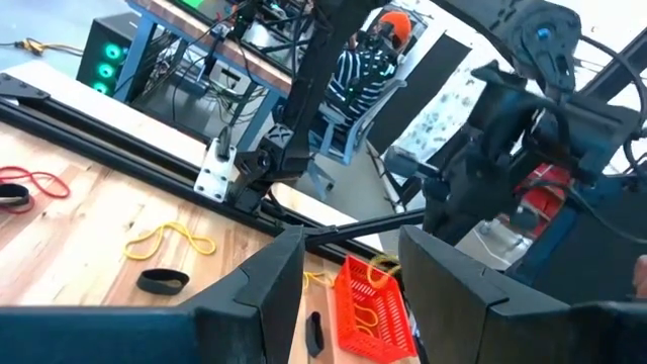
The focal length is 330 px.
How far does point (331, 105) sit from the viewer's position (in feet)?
5.553

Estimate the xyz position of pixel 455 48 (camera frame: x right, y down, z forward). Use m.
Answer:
(1.472, -1.550, 3.690)

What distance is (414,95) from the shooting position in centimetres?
394.6

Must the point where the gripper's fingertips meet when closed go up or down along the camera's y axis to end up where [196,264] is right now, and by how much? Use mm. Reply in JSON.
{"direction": "down", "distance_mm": 88}

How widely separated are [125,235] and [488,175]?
0.431 metres

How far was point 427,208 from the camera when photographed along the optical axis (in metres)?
0.393

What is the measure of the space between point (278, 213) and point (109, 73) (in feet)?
5.653

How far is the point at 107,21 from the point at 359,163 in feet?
8.865

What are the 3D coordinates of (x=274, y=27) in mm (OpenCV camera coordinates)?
(-335, -1030, 2141)

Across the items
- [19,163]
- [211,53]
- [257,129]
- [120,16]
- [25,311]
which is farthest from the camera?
[120,16]

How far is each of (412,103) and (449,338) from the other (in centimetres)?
412.0

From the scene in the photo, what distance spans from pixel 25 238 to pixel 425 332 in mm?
425

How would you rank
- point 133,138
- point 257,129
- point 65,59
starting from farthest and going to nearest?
point 65,59 → point 257,129 → point 133,138

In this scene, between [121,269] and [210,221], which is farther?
[210,221]

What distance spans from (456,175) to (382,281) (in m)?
0.298

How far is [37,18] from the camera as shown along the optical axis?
7.516ft

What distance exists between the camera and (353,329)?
44.4 centimetres

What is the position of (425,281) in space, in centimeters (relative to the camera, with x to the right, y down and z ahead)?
(2.6, 2.5, 8.4)

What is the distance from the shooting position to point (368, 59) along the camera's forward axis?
1522 mm

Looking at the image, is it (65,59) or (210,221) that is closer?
(210,221)

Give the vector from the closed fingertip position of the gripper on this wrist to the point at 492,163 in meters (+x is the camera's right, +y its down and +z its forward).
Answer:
(0.165, -0.041, 0.231)

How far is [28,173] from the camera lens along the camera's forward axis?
0.395m

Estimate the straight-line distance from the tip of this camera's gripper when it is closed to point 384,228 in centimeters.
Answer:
48.9

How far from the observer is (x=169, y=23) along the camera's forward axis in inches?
51.66

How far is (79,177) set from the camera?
1.423 feet

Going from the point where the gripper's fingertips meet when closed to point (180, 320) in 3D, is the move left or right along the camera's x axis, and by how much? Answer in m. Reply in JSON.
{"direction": "left", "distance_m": 0.026}

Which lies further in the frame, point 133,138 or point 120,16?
point 120,16
